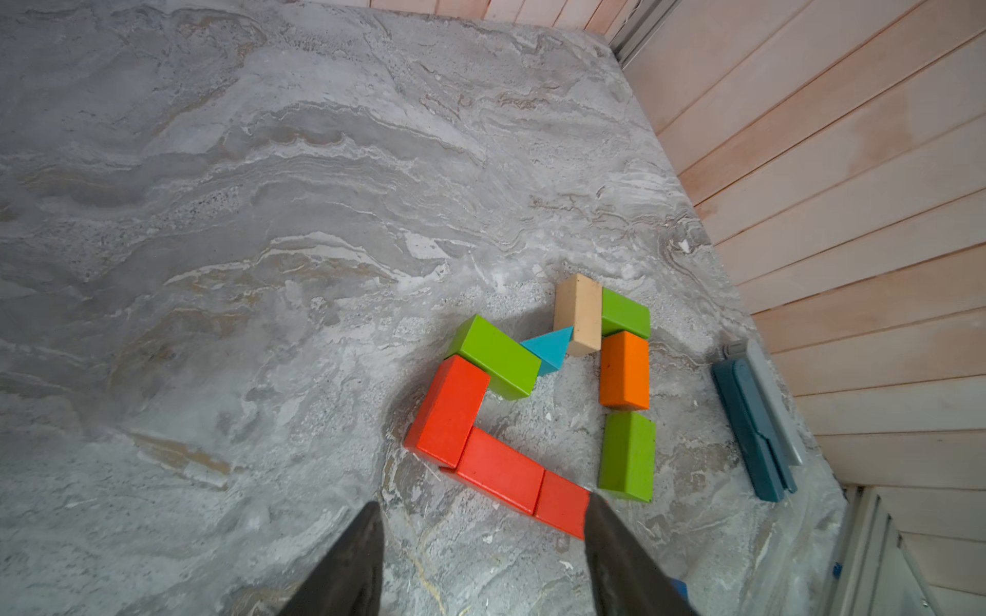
> Measure the gap from the fingertips to the green brick.
5.7 in
> fingers to the blue wedge how far
7.0 in
